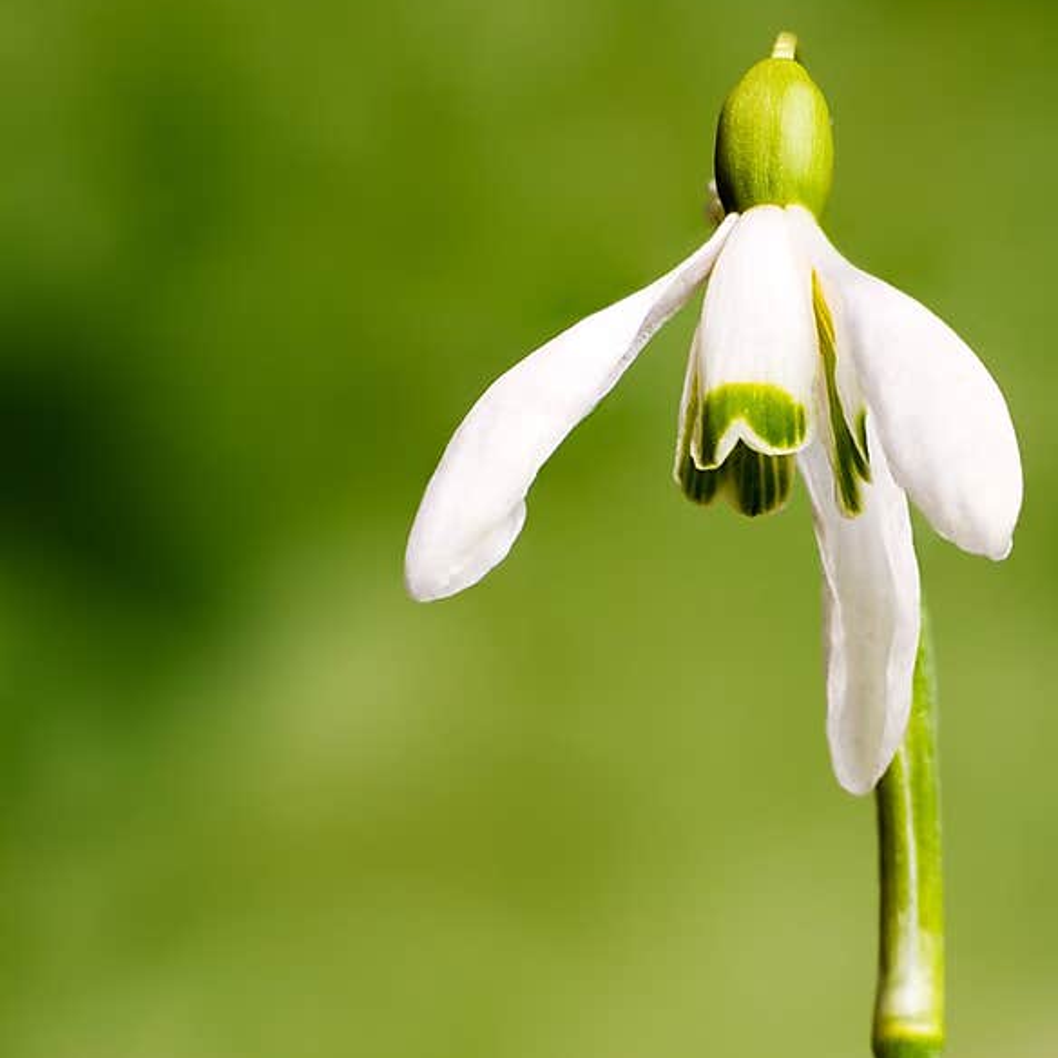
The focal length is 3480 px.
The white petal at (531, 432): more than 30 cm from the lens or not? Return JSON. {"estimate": false}
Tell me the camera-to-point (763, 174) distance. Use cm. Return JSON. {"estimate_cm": 14.9}
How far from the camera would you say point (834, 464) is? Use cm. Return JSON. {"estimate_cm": 15.1}
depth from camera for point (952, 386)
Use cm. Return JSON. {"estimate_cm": 14.3}
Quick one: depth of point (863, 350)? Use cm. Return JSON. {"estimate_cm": 14.6}
